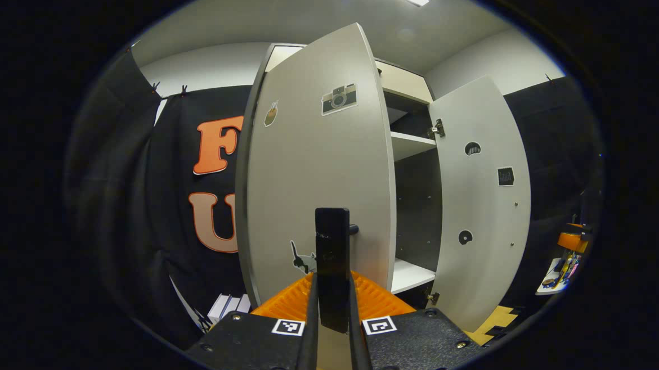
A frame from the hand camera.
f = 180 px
How far is point (307, 113) from where the picture was taken, in mm? 219 mm.
How far is point (373, 261) from where the picture was taken, in mm? 142 mm.
How far is point (233, 116) from where the picture was taken, in mm? 767 mm.
How far is point (371, 108) from where the picture was taken, in mm? 160 mm.
